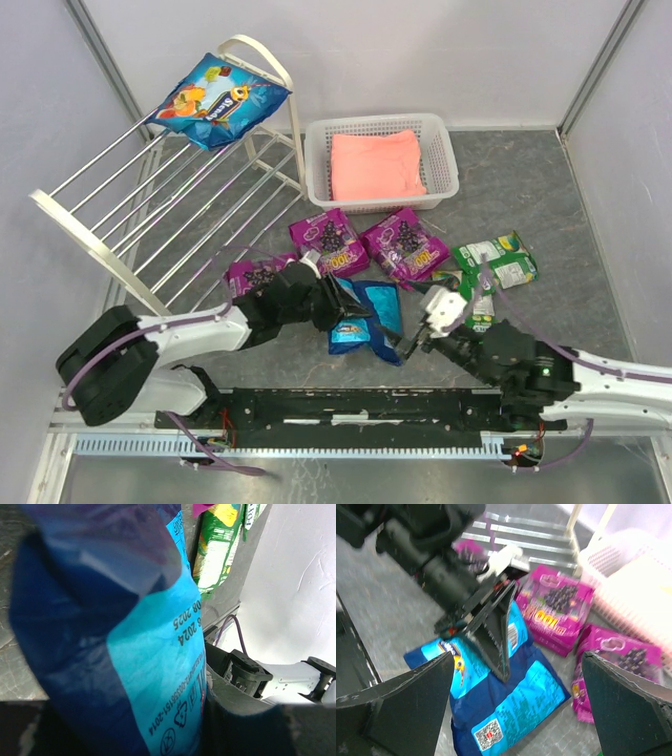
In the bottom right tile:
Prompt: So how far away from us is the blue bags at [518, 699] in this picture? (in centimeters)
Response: 28.1

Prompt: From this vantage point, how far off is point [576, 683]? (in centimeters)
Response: 35.6

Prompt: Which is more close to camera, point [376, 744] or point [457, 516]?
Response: point [376, 744]

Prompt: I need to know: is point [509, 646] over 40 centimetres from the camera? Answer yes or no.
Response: No

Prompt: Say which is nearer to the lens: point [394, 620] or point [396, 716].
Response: point [396, 716]

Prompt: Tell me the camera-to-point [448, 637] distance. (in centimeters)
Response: 25.6

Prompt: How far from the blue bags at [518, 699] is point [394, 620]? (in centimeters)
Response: 26.9

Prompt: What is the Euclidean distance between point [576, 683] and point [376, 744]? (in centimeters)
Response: 32.8

